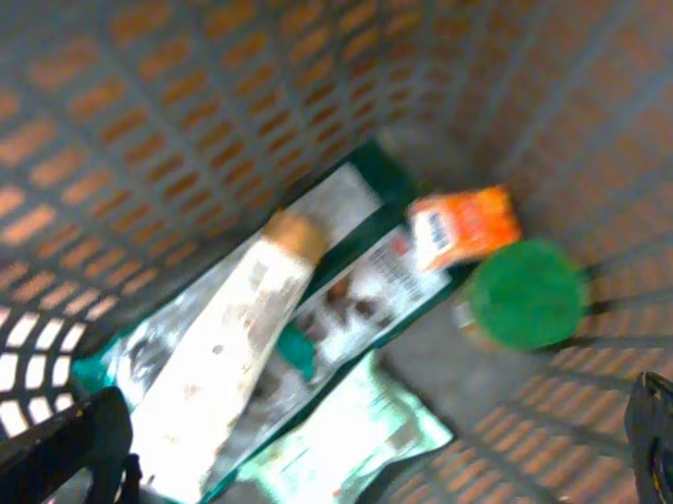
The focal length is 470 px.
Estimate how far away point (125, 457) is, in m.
0.094
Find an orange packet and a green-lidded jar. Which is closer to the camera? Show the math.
Orange packet: at (463, 222), depth: about 34.3 cm
Green-lidded jar: at (520, 302), depth: about 28.6 cm
Compare the depths: 28.6 < 34.3
Closer: green-lidded jar
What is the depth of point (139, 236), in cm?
29.6
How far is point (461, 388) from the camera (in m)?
0.345
